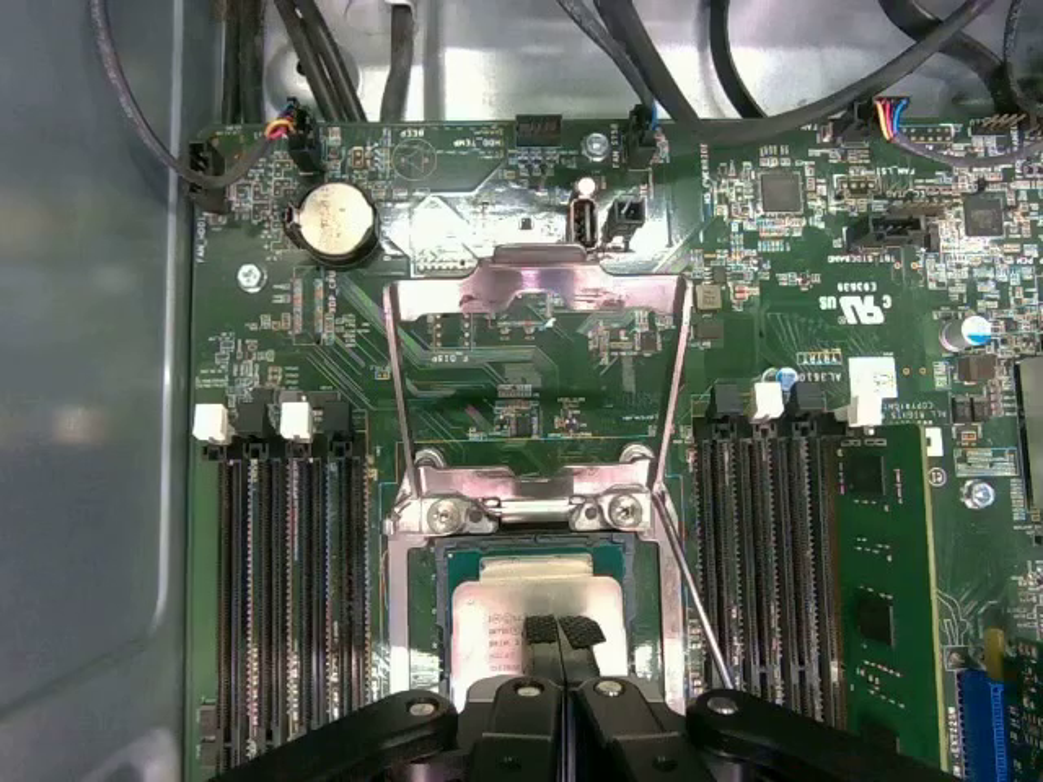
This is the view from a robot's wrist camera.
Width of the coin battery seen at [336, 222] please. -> 23mm
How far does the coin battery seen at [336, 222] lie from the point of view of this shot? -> 170mm
